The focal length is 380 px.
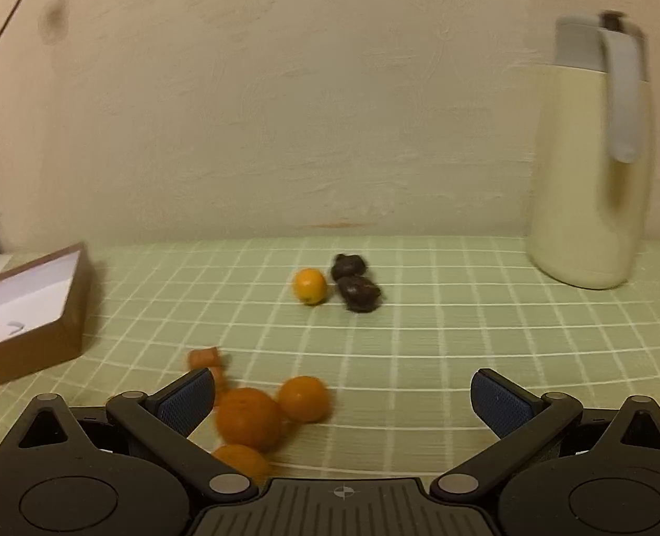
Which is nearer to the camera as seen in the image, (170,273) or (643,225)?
(643,225)

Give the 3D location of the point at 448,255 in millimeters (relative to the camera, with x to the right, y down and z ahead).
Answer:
(131, -14, 417)

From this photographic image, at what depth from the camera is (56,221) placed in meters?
0.57

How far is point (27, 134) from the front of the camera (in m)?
0.49

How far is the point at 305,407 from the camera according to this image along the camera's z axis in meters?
0.23

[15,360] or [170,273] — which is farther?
[170,273]

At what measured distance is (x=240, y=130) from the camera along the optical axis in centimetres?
46.0

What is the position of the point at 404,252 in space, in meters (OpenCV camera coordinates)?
(0.083, -0.018, 0.433)

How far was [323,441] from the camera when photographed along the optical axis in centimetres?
23.4

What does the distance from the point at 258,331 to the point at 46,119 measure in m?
0.52

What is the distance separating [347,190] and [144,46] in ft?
1.11

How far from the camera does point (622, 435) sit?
59 mm

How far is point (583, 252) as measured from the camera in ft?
1.05

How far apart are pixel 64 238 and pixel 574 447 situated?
0.75m

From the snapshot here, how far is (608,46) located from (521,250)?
0.848 feet

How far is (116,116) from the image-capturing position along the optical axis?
1.532ft

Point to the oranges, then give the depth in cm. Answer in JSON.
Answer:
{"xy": [248, 418], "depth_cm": 21.6}

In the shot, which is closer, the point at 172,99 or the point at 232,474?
the point at 232,474
